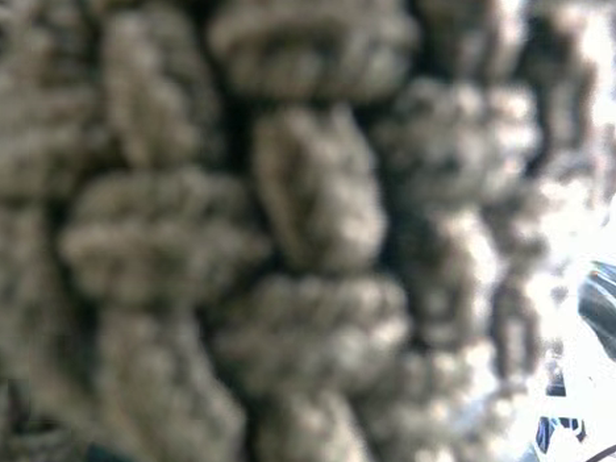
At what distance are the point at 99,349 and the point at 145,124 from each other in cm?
3.2

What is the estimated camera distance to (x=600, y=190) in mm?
82

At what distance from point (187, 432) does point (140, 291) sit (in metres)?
0.020

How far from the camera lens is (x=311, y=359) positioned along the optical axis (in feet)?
0.235

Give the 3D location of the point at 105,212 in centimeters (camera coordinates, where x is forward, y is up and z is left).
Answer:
(7.1, 0.3, 2.8)

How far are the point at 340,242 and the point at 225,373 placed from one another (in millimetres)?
25

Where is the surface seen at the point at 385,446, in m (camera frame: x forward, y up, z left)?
(0.073, -0.031, -0.011)

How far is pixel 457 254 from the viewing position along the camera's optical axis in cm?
7.3

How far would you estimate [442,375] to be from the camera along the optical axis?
0.249 ft

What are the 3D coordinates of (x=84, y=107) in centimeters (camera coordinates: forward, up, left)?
(7.2, 1.8, 3.2)

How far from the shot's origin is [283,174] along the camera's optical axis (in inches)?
2.83

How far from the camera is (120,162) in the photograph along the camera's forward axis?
0.237ft

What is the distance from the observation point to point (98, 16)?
7.2 centimetres

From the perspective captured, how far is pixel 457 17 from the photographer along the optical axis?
0.070m

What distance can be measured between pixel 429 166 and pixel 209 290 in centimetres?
3.5

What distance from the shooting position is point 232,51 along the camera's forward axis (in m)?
0.072

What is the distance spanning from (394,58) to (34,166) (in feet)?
0.171
